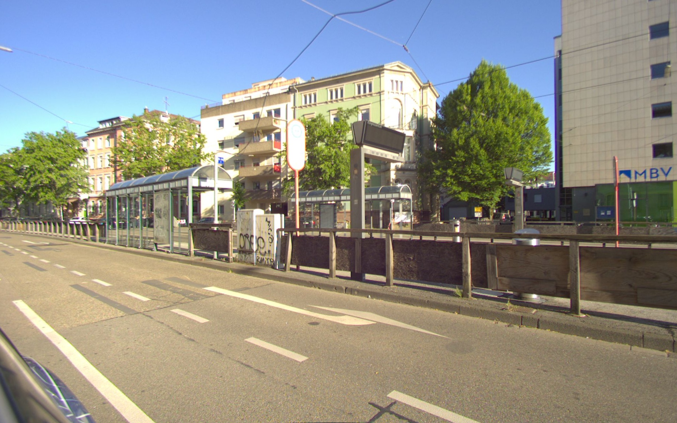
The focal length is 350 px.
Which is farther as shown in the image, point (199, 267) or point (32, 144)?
point (32, 144)

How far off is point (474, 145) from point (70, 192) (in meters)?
57.8

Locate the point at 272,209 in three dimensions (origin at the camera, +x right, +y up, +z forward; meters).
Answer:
(-7.89, 0.16, 45.79)

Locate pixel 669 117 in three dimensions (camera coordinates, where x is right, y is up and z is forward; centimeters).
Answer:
(2762, 741, 2894)

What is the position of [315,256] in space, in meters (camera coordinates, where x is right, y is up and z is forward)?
(-0.39, -0.99, 7.81)

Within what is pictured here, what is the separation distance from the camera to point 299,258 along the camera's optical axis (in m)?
8.11

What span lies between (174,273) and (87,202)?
6449 cm

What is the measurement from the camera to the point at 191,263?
404 inches

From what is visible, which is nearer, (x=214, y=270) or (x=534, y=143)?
(x=214, y=270)

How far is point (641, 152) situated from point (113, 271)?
1527 inches

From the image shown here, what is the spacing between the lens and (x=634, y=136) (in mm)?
30387

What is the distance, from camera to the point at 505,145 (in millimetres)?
27759

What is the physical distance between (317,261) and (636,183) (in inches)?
1204

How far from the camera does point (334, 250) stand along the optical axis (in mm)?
7327

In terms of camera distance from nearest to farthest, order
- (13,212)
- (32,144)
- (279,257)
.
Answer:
(279,257) < (32,144) < (13,212)

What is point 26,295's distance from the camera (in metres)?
6.72

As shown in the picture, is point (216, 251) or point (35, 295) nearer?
point (35, 295)

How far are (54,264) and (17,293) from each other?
4940 mm

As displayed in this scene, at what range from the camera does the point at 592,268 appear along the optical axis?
4.52m

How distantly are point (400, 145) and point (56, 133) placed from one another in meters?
66.5

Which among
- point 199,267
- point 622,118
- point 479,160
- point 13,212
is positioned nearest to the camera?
point 199,267

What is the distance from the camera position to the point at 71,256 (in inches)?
521

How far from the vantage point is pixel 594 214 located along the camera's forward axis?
3242 centimetres
